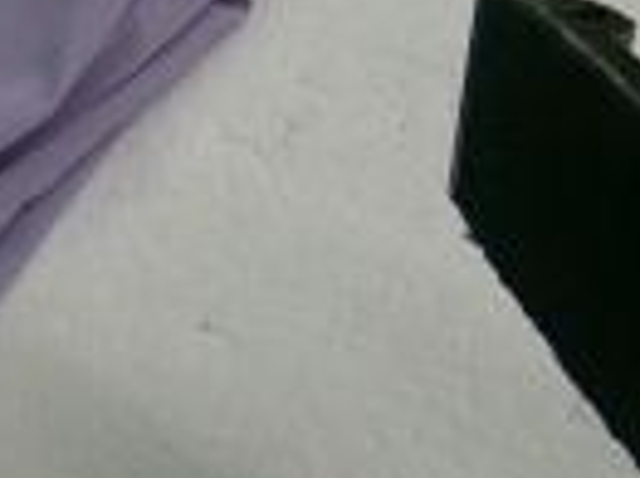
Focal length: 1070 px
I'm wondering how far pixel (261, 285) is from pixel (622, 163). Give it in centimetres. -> 9.0 centimetres
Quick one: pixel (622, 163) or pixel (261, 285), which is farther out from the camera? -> Pixel (261, 285)
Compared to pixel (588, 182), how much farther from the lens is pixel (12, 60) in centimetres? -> 7.8 centimetres
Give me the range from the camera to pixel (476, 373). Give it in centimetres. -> 16.8 centimetres
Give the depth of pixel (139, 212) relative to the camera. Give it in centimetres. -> 17.7 centimetres
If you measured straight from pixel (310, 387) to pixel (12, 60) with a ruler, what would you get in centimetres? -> 7.2 centimetres
